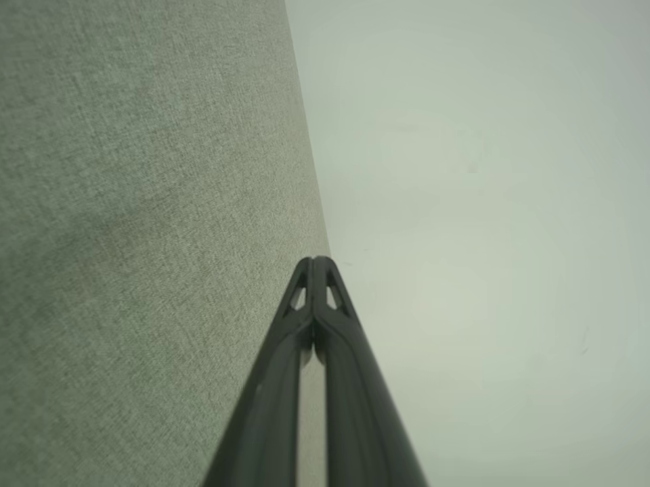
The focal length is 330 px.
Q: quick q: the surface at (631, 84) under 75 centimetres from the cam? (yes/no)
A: Yes.
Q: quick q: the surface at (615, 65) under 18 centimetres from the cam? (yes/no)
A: No.
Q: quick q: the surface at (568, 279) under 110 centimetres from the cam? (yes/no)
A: Yes.
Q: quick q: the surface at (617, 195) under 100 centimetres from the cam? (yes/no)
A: Yes.
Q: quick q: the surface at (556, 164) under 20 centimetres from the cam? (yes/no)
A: No.
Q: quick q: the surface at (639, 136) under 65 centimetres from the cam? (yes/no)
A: Yes.
